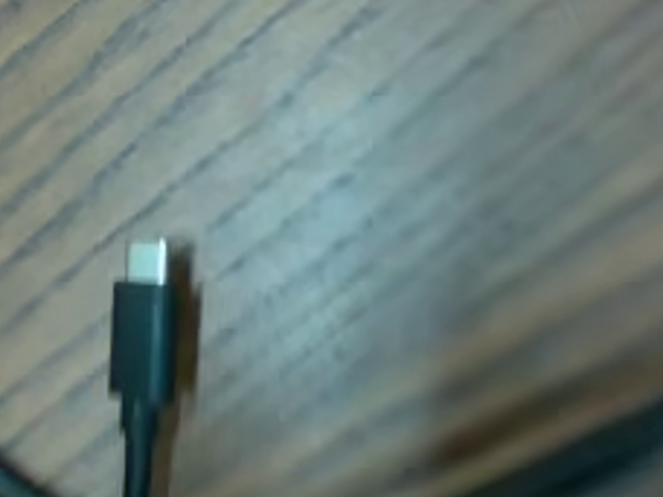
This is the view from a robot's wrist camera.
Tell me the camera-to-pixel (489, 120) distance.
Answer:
Around 6.6 inches.
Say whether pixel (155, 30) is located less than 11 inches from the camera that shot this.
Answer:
yep
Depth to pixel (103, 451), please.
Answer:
Depth: 6.7 inches.
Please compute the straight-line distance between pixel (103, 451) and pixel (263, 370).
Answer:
Looks like 1.3 inches.
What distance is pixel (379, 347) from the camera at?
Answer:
It's roughly 6.6 inches from the lens.
